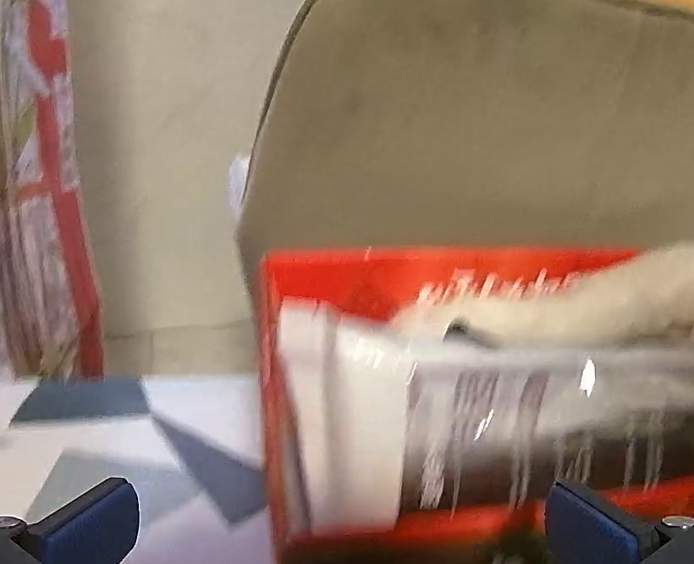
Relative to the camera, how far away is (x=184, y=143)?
60.63 inches

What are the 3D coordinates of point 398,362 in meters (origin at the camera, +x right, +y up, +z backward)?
(0.016, -0.024, -0.192)

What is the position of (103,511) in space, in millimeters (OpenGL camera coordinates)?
(-48, -45, -112)

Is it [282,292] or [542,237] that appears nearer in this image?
[282,292]

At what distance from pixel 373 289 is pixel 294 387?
7.05 inches

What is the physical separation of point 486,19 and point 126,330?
1539 mm

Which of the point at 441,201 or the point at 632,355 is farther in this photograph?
the point at 441,201

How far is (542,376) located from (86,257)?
715mm

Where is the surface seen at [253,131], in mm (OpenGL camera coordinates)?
(-237, 385, -1571)

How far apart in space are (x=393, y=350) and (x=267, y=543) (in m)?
0.190

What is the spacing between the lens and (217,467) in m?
0.386

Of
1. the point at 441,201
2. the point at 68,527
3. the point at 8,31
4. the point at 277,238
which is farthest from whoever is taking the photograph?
the point at 8,31

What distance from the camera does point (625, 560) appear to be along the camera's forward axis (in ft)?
0.313

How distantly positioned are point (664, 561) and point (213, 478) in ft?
1.106

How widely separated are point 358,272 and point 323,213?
0.084 metres

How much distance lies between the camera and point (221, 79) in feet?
4.940

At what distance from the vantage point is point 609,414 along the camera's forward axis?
219 mm

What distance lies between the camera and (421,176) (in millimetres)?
415

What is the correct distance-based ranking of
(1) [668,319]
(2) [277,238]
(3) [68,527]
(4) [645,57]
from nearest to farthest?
(3) [68,527], (1) [668,319], (4) [645,57], (2) [277,238]

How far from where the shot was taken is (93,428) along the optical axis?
0.420 meters

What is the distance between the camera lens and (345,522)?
0.174 m

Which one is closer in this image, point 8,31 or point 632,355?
point 632,355

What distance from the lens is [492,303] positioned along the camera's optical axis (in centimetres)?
34.1
